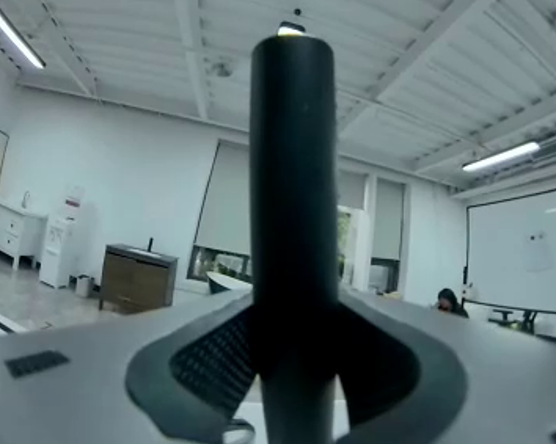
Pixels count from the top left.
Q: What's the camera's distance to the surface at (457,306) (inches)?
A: The depth is 96.3in.
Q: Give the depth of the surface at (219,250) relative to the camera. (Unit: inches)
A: It's 132.9in away.
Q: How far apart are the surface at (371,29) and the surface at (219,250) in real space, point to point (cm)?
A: Looks like 315.6cm.
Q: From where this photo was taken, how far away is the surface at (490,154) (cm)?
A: About 228.9cm from the camera.
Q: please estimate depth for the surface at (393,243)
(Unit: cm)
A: 379.5cm, roughly.
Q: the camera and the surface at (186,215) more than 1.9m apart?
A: Yes
